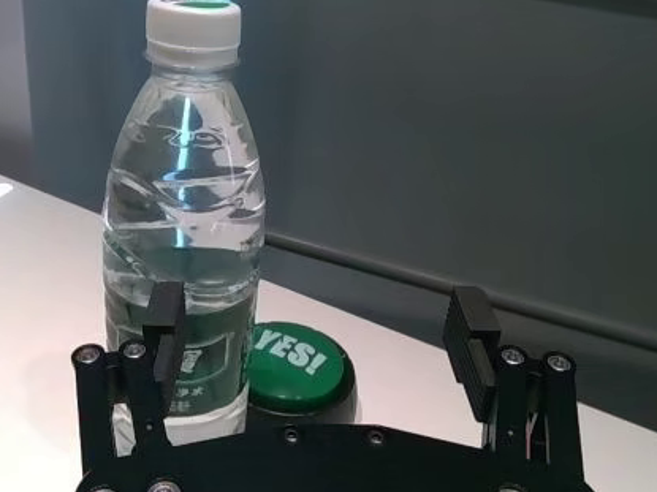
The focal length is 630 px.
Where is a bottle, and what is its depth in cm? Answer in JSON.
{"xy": [186, 190], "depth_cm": 21.5}
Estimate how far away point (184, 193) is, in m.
0.21
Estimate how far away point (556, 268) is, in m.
0.88
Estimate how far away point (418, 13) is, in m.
0.80
